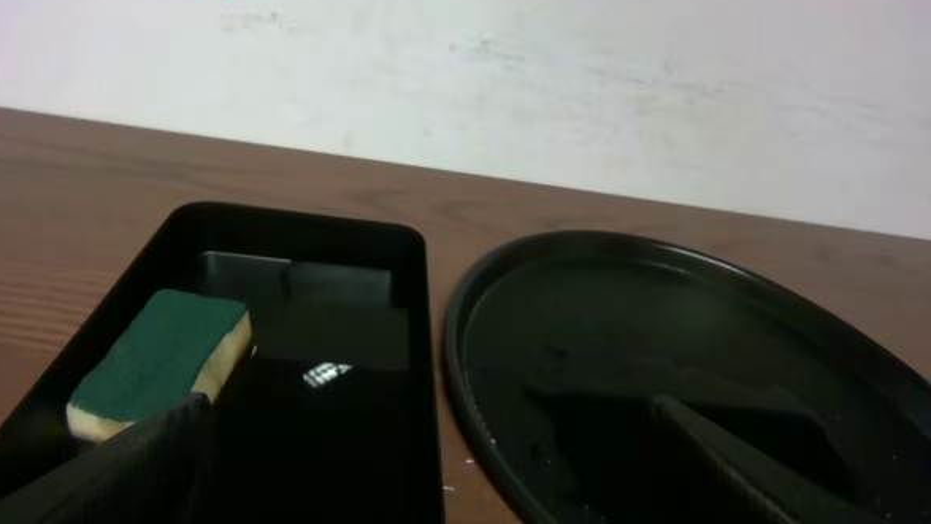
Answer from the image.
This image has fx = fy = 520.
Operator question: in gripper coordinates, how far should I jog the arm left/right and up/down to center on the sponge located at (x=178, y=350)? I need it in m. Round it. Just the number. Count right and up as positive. [-0.13, -0.10]
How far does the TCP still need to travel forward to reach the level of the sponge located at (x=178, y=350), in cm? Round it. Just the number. 15
